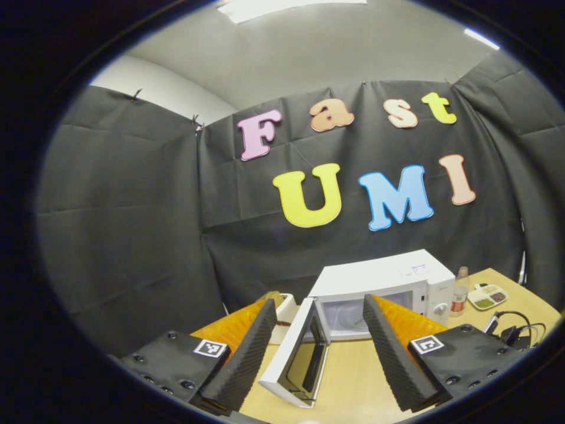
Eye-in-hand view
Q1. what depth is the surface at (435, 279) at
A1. 34 centimetres

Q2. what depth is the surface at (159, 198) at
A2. 83 centimetres

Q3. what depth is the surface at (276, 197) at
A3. 98 centimetres

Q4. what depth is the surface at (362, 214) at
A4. 86 centimetres

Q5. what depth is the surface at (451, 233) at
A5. 67 centimetres

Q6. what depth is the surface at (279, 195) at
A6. 98 centimetres

